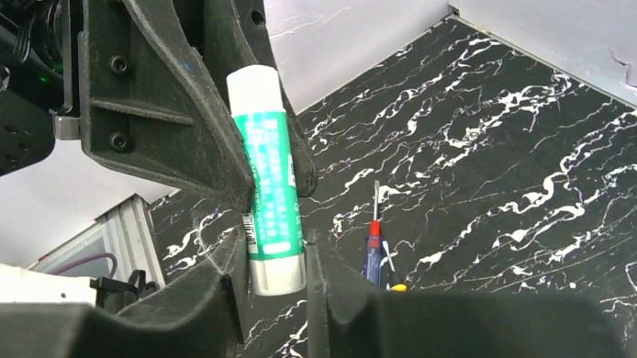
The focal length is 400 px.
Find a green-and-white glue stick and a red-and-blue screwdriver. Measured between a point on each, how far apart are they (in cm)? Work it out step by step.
Green-and-white glue stick: pixel (270, 176), depth ≈ 12.8 cm
Red-and-blue screwdriver: pixel (374, 251), depth ≈ 53.2 cm
Offset in the image plane ≈ 13.9 cm
Depth offset = 53.2 - 12.8 = 40.4 cm
Straight-line distance = √(offset in the image plane² + depth offset²) = √(13.9² + 40.4²) = 42.7 cm
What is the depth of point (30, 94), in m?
0.23
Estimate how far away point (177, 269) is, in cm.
64.6
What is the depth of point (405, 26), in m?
0.80
